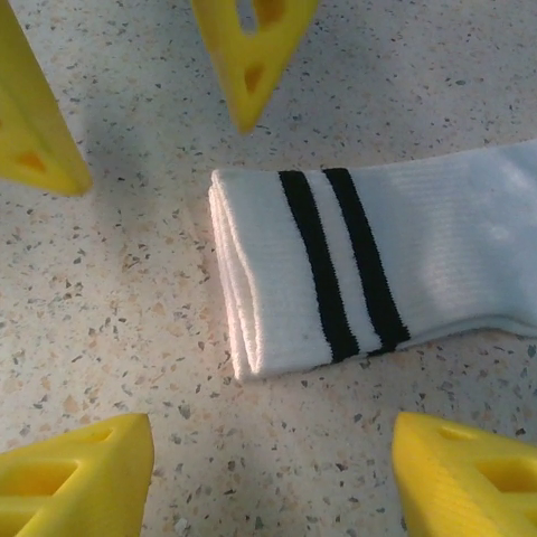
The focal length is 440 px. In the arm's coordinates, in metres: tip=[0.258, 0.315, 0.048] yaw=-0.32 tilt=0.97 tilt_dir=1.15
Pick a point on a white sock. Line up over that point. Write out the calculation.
White sock: pixel (345, 263)
Going straight down, the gripper lands at: (252, 456)
Error right in the image ≈ 0.030 m
Error up in the image ≈ 0.060 m
Image right, in the arm's axes = (cos(yaw), sin(yaw)) = (cos(-0.32), sin(-0.32)) = (0.949, -0.315)
Image up, in the arm's axes = (-sin(yaw), cos(yaw)) = (0.315, 0.949)
Move = error right × image right + error up × image up = 0.030 × (0.949, -0.315) + 0.060 × (0.315, 0.949) = (0.047, 0.047) m
New position = tip + move = (0.258, 0.315) + (0.047, 0.047) = (0.305, 0.362) m
Distance to move = √(0.047² + 0.047²) = 0.066 m
Lined up before the move (within 0.02 m)? 0.066 ≥ 0.02, so no
